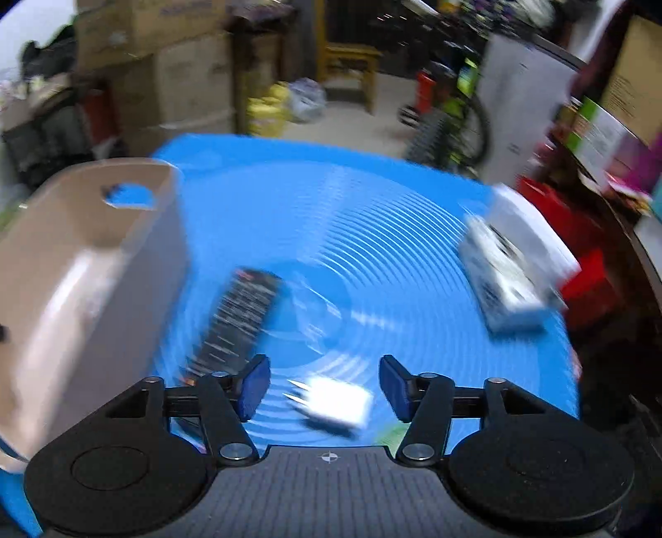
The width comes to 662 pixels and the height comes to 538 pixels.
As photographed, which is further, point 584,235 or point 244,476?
point 584,235

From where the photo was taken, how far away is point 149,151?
0.864 m

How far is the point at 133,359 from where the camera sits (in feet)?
0.712

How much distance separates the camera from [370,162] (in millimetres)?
490

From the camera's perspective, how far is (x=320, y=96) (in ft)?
4.983

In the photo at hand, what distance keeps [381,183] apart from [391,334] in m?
0.262

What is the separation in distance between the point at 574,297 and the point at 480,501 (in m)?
0.889

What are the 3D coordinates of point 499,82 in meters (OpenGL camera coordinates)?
(0.842, 1.028, -1.089)

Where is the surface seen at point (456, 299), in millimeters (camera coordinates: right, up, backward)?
(145, -8, -329)

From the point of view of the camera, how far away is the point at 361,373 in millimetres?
270

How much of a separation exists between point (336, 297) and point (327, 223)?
11.5cm

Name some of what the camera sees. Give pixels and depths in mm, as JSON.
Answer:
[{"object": "white box", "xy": [509, 269], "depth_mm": 289}, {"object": "blue mat", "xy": [352, 232], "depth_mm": 380}, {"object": "bin", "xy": [83, 265], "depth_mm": 316}, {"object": "black remote control", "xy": [238, 321], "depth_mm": 272}]

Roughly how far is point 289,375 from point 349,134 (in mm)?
1592

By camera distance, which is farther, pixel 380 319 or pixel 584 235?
pixel 584 235

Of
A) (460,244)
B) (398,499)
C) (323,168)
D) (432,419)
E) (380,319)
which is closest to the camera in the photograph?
(398,499)

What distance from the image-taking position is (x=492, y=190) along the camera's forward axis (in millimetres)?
482

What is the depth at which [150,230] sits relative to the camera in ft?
0.701

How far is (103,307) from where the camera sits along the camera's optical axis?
16.6 centimetres
